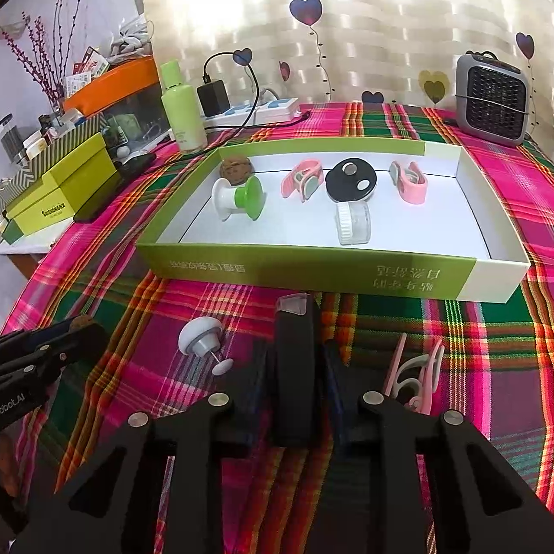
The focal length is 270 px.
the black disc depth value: 195 millimetres
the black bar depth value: 103 millimetres
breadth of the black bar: 18 millimetres
